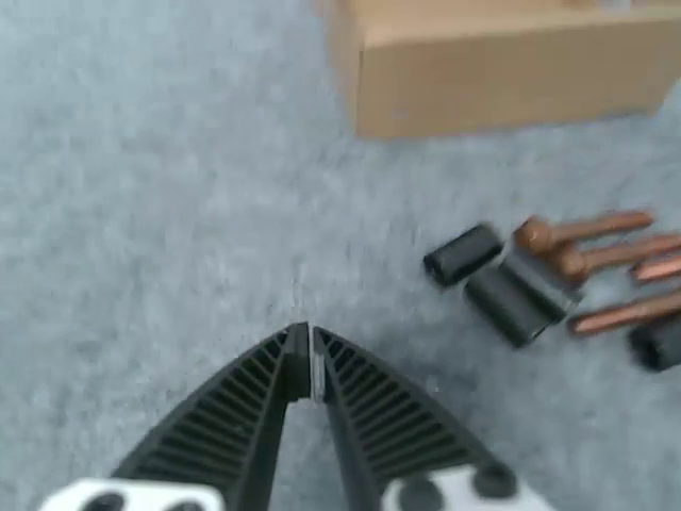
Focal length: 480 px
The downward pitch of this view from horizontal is 56°.
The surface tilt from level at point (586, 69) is 89°.
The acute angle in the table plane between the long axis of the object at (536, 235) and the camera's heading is 68°.
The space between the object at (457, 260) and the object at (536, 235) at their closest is 0.5 inches.
